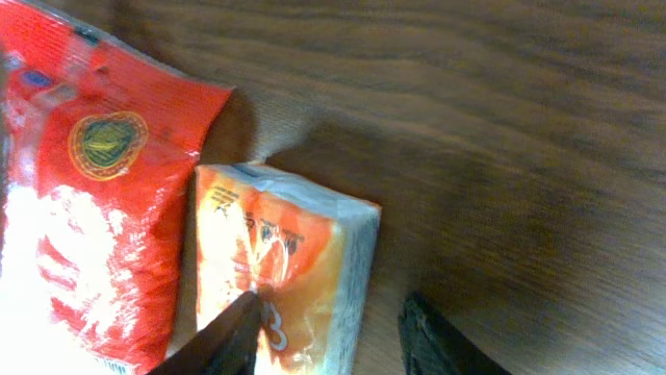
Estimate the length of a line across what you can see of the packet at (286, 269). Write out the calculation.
Actual size ≈ 5.3 cm
Edges: (198, 269), (368, 269)
Size in the image = 368 - 198 = 170 px
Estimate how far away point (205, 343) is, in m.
0.064
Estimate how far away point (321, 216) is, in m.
0.079
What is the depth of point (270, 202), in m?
0.085
